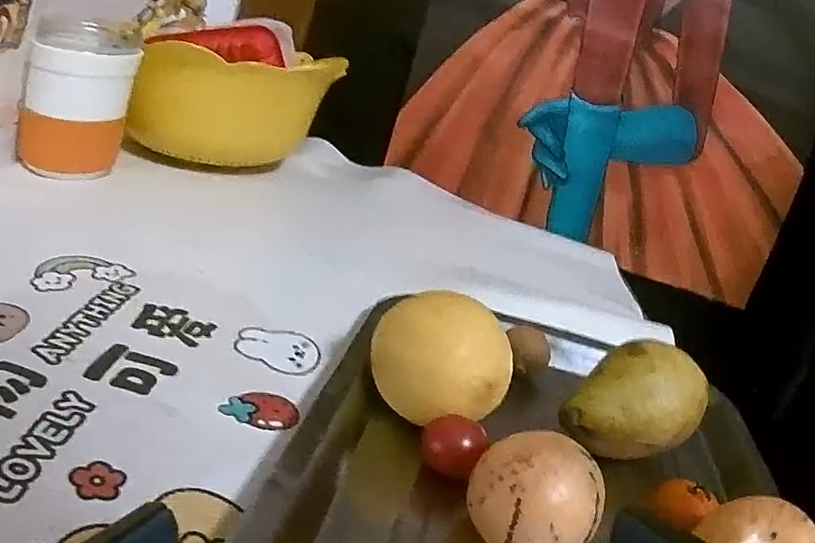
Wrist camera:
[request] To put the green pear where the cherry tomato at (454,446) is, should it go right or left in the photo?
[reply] left
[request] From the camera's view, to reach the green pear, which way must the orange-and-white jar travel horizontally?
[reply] right
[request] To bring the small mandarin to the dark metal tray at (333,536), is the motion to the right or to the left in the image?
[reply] left
